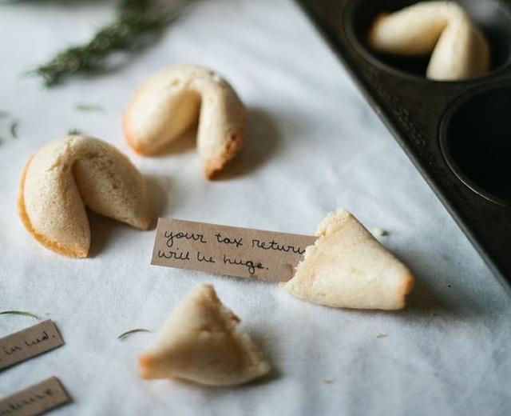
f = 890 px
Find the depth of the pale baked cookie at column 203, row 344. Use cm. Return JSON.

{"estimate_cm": 32.3}

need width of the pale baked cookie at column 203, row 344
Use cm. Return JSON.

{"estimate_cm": 4.1}

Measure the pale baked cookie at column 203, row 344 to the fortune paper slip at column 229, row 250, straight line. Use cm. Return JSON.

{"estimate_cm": 5.3}

